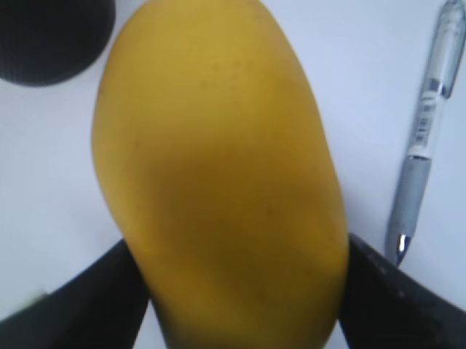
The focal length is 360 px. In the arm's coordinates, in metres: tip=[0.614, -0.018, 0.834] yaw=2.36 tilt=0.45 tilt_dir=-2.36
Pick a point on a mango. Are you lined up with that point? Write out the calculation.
Mango: at (219, 182)
Going straight down, the gripper lands at: (239, 255)
Gap right in the picture ≈ -0.005 m
Gap up in the picture ≈ 0.023 m
Picture right, in the arm's axes = (cos(yaw), sin(yaw)) = (cos(2.36), sin(2.36)) = (-0.710, 0.704)
Picture up, in the arm's axes = (-sin(yaw), cos(yaw)) = (-0.704, -0.710)
Move = gap right · picture right + gap up · picture up = -0.005 · (-0.710, 0.704) + 0.023 · (-0.704, -0.710) = (-0.013, -0.020) m
Goal = tip + move = (0.614, -0.018) + (-0.013, -0.020) = (0.601, -0.038) m
Distance to move = √((-0.013)² + (-0.020)²) = 0.024 m
Lined up (within 0.02 m)? 0.024 ≥ 0.02, so no
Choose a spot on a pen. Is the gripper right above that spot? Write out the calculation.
Pen: at (447, 47)
Going straight down, the gripper lands at: (239, 255)
Gap right in the picture ≈ 0.102 m
Gap up in the picture ≈ 0.093 m
Picture right, in the arm's axes = (cos(yaw), sin(yaw)) = (cos(2.36), sin(2.36)) = (-0.710, 0.704)
Picture up, in the arm's axes = (-sin(yaw), cos(yaw)) = (-0.704, -0.710)
Move = gap right · picture right + gap up · picture up = 0.102 · (-0.710, 0.704) + 0.093 · (-0.704, -0.710) = (-0.138, 0.006) m
Goal = tip + move = (0.614, -0.018) + (-0.138, 0.006) = (0.476, -0.012) m
Distance to move = √((-0.138)² + 0.006²) = 0.138 m
Lined up (within 0.02 m)? 0.138 ≥ 0.02, so no
